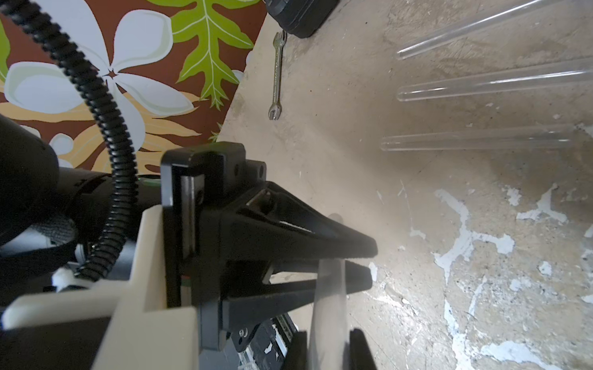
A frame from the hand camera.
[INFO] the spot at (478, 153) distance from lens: 21.0 centimetres
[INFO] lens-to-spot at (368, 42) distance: 32.4 centimetres
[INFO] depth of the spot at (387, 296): 24.9 centimetres
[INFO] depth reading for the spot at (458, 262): 20.7 centimetres
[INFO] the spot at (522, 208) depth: 18.1 centimetres
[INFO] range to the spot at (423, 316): 22.0 centimetres
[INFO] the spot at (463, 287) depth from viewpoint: 20.1 centimetres
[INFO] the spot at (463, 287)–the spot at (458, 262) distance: 1.9 centimetres
